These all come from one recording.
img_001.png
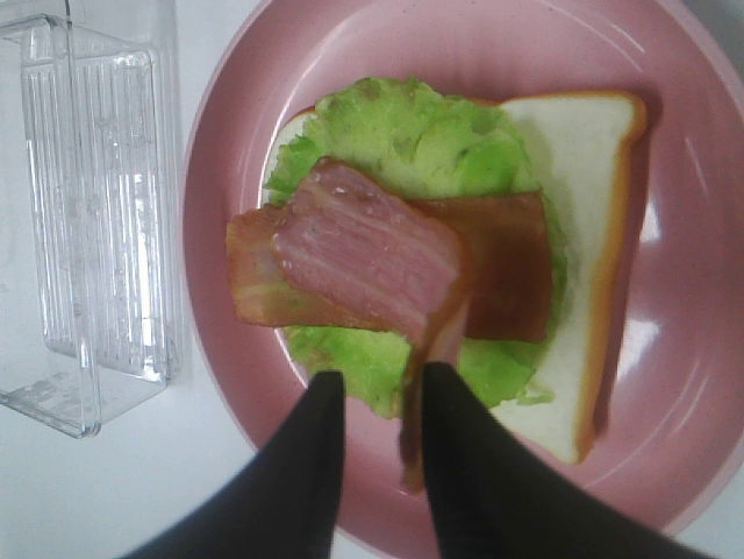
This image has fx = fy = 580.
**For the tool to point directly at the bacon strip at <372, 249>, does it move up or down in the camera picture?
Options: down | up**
up

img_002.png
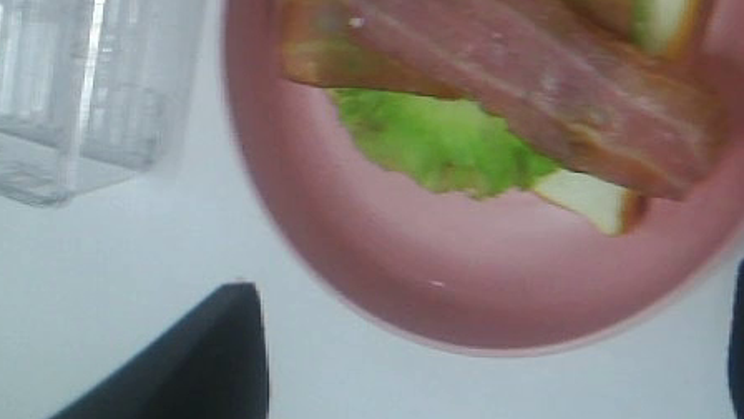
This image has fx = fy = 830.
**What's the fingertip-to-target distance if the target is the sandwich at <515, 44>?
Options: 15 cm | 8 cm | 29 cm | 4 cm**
15 cm

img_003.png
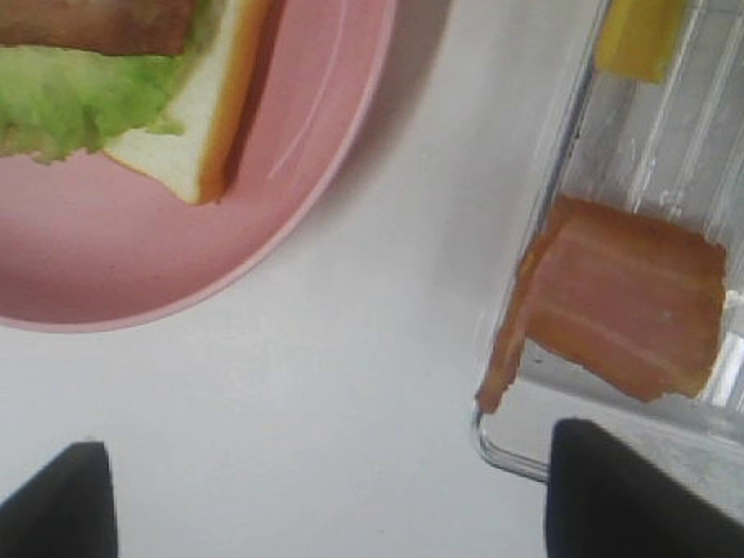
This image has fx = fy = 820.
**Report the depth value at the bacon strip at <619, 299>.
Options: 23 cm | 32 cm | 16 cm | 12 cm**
23 cm

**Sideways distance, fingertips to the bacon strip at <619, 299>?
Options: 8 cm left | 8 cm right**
8 cm right

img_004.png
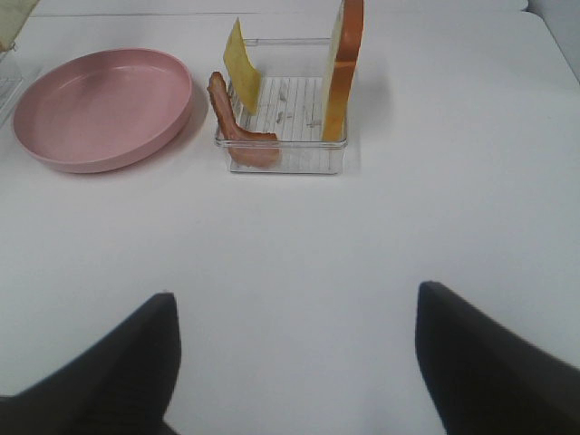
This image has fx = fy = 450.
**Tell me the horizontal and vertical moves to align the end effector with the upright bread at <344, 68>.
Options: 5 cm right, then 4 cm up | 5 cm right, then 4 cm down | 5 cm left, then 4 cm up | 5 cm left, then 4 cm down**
5 cm right, then 4 cm up

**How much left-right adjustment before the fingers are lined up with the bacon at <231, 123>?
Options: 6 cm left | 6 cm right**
6 cm left

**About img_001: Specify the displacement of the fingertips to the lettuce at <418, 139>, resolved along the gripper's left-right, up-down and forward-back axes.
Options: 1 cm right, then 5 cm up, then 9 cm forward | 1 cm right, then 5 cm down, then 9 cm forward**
1 cm right, then 5 cm up, then 9 cm forward

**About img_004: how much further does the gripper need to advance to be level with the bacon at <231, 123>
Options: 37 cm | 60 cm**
37 cm

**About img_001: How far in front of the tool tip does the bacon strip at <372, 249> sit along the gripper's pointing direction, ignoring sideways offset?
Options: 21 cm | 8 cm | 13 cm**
8 cm

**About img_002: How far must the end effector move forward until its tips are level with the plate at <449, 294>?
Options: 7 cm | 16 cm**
16 cm

